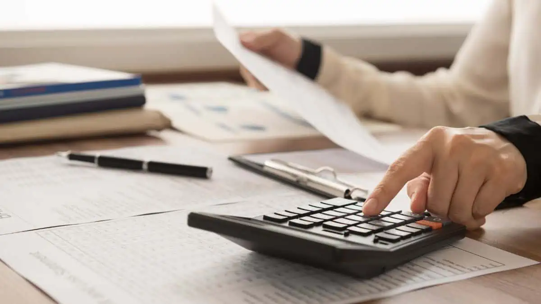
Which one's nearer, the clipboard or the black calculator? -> It's the black calculator.
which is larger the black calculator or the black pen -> That would be the black calculator.
